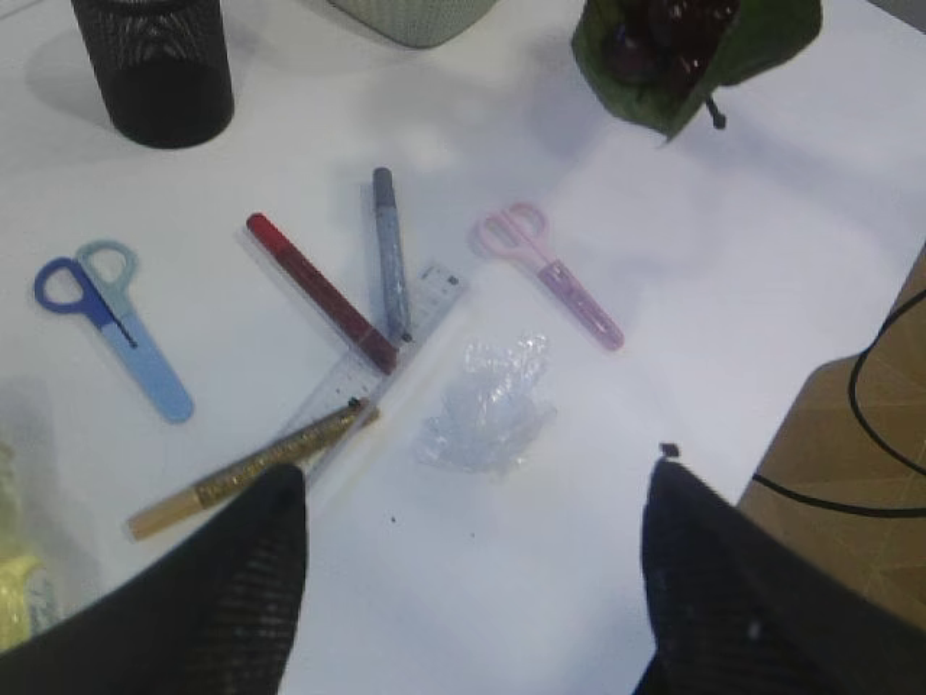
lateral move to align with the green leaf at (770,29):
Right: 4.0 in.
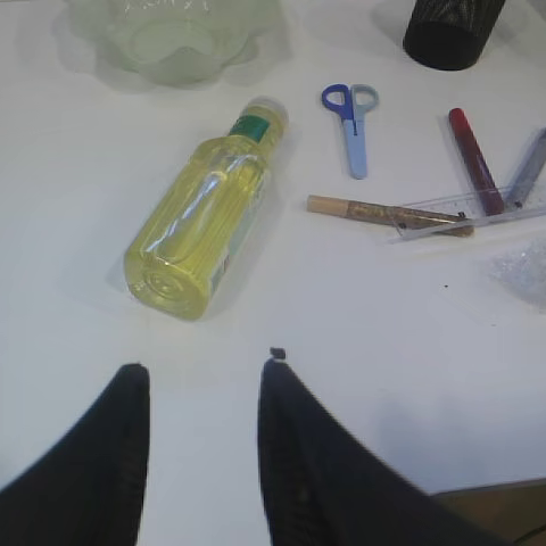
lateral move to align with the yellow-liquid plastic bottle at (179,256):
Left: 0.5 in.
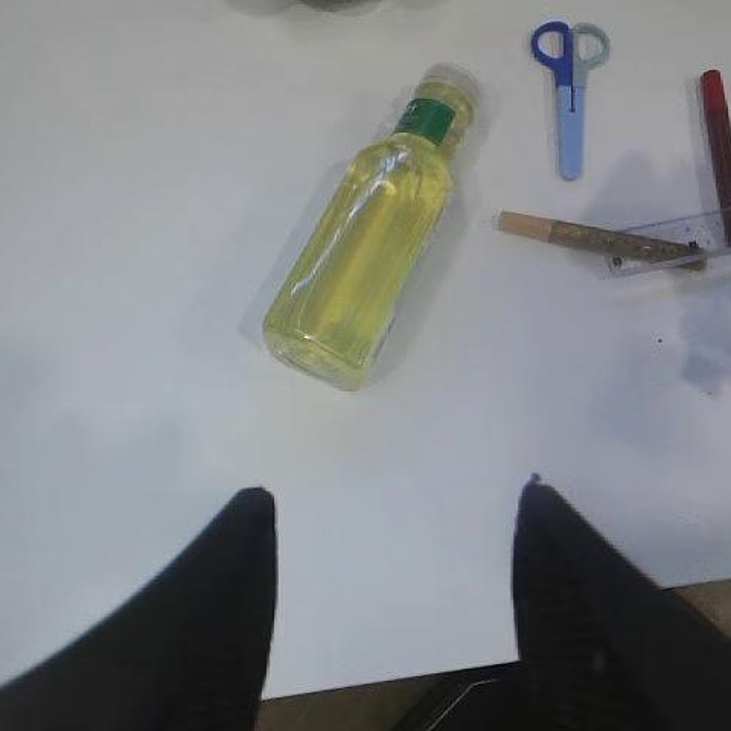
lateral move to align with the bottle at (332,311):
Left: 1.2 in.
